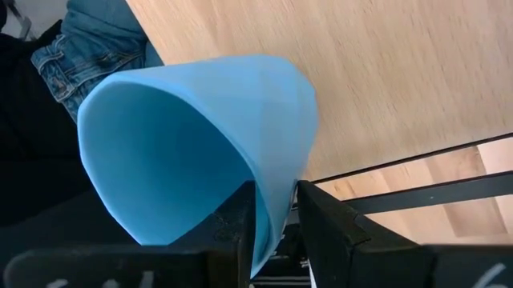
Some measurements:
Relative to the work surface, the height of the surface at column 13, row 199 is 2.1 cm.
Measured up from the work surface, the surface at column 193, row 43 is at 0.0 cm.
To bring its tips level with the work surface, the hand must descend 7.2 cm.
